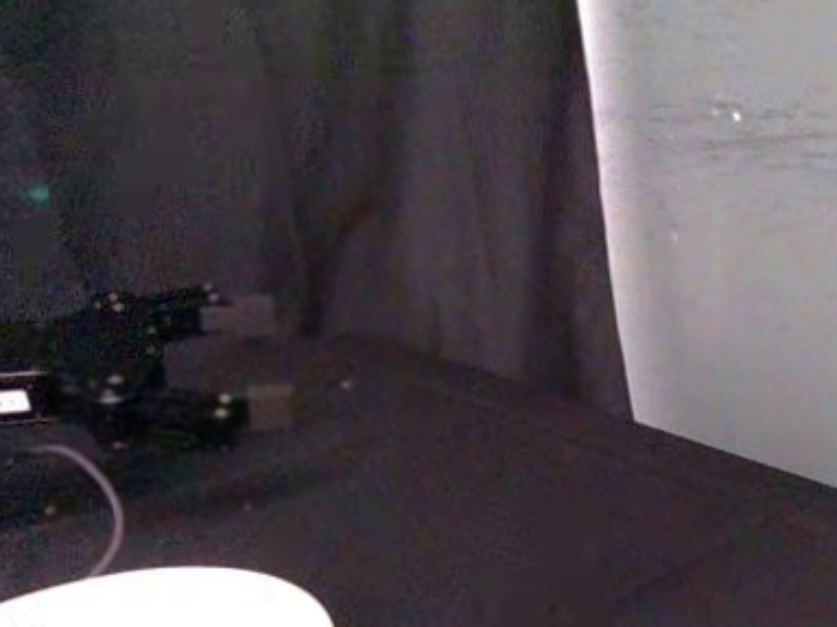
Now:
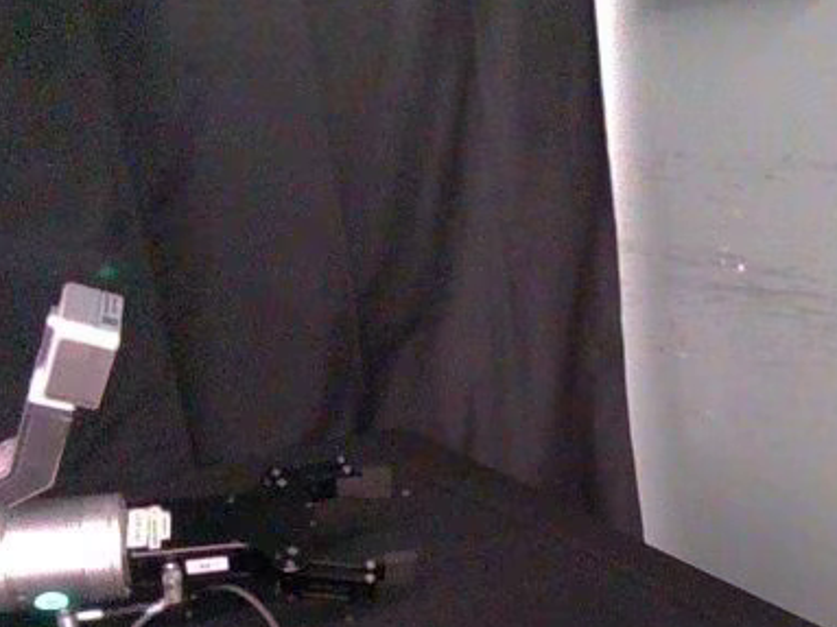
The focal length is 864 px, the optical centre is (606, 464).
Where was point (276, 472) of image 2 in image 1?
[113, 297]
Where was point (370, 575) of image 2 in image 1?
[223, 410]
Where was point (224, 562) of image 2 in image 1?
[21, 399]
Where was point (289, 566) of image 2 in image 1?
[107, 397]
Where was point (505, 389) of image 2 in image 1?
[474, 287]
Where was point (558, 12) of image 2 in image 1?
out of view
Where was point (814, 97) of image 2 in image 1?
out of view
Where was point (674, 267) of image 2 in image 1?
[659, 130]
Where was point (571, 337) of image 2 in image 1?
[544, 218]
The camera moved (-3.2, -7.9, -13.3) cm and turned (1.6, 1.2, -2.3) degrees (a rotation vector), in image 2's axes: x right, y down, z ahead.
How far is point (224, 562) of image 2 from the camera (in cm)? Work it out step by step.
Match in image 1: (21, 399)
Lens distortion: small
With the camera's turn undone = (21, 399) rotated by (-1.6, -1.2, 2.3) degrees = (-2, 398)
Disparity in x = -2 - 224 = -226 px
Pixels from centre = -2 - 606 = -608 px
Depth = (focal length · move right - pixels from centre · move ahead) / disparity = (864 · (-3.2) - (-608) · (-13.3)) / (-226) = (-2764.8 - 8086.4) / (-226) = -10851.2 / (-226) = 48.0 cm
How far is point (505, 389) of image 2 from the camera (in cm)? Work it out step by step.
Match in image 1: (474, 287)
Lens distortion: small
With the camera's turn undone = (474, 287) rotated by (-1.6, -1.2, 2.3) degrees = (463, 306)
Disparity in y = 306 - 389 = -83 px
Pixels from centre = 306 - 464 = -158 px
Depth = (focal length · move down - pixels from centre · move ahead) / disparity = (864 · (-7.9) - (-158) · (-13.3)) / (-83) = (-6825.6 - 2101.4) / (-83) = -8927 / (-83) = 107.6 cm
